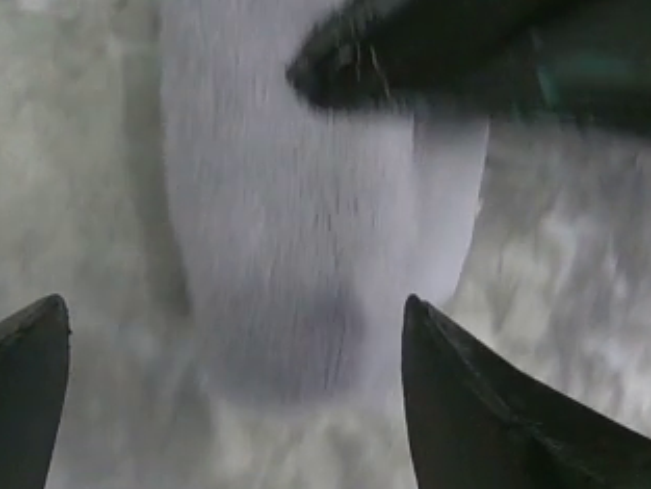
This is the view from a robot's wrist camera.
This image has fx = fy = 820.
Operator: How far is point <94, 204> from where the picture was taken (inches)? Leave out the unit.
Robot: 7.7
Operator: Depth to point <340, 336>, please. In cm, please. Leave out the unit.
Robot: 17.3
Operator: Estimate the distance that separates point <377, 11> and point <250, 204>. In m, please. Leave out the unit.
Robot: 0.046
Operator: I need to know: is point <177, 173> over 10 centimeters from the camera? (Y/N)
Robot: Y
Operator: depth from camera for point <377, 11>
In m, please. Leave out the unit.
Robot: 0.154
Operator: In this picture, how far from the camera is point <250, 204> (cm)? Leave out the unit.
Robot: 16.7
